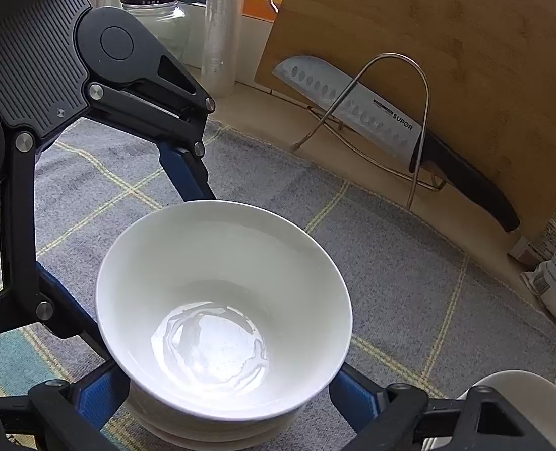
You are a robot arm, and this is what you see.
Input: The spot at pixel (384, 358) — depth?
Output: 26.1cm
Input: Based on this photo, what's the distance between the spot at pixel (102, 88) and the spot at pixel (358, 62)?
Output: 29.3cm
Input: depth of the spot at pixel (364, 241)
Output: 34.3cm
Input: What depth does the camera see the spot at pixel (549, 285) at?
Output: 32.6cm
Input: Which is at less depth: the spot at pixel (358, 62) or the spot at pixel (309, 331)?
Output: The spot at pixel (309, 331)
